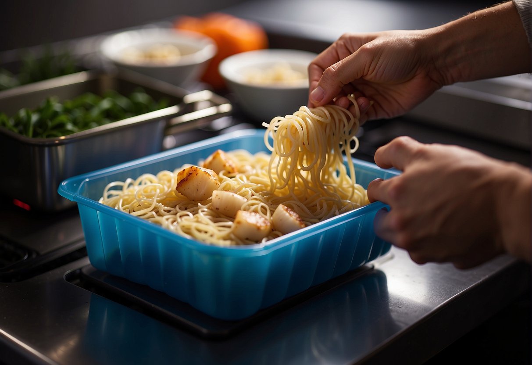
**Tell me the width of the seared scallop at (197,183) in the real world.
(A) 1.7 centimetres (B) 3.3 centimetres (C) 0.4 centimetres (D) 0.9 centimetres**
B

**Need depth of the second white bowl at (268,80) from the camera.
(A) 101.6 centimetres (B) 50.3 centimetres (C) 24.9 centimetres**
A

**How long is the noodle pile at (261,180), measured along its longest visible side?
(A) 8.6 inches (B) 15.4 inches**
A

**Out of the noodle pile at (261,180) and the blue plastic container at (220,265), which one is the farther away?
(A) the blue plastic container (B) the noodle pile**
B

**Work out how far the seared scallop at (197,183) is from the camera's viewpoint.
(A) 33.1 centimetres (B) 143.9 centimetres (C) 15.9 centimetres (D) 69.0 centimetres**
D

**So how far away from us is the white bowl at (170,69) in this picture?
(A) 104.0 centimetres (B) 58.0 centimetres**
A

